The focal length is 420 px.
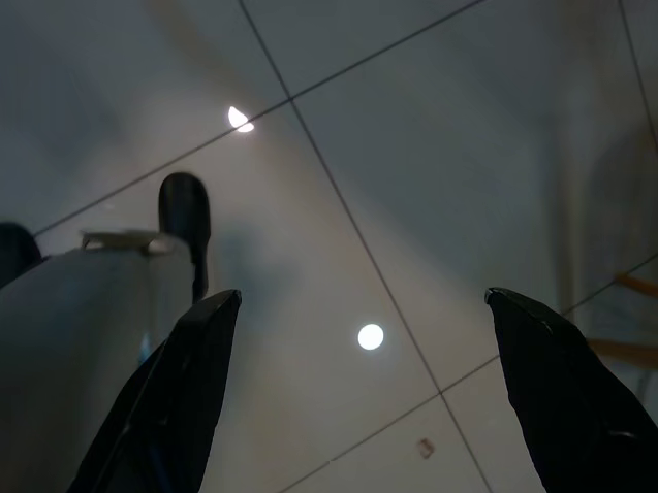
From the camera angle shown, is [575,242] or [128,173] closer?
[128,173]

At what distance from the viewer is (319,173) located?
64.0 centimetres

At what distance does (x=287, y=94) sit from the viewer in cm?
61.1

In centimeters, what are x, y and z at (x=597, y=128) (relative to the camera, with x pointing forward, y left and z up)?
(85.8, -55.6, 24.5)

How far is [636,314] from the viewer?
0.880 metres

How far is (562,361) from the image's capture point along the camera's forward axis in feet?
0.260

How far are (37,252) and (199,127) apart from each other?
27.2 centimetres

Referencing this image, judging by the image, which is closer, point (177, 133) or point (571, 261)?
point (177, 133)

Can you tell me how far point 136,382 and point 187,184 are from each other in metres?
0.526

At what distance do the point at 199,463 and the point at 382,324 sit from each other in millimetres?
640

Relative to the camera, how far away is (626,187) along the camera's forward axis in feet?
2.888

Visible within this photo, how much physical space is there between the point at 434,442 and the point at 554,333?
0.774 metres

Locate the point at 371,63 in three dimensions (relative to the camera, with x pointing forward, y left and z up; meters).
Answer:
(0.641, -0.065, 0.283)

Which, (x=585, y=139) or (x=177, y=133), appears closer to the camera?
(x=177, y=133)

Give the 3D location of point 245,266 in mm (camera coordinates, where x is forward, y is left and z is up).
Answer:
(622, 124, -30)

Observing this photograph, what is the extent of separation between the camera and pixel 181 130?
58.9 cm

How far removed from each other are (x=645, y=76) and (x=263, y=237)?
86.2cm

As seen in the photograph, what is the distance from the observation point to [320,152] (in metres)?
0.636

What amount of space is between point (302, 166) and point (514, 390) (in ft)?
1.837

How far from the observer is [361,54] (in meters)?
0.635

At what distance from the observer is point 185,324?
87mm
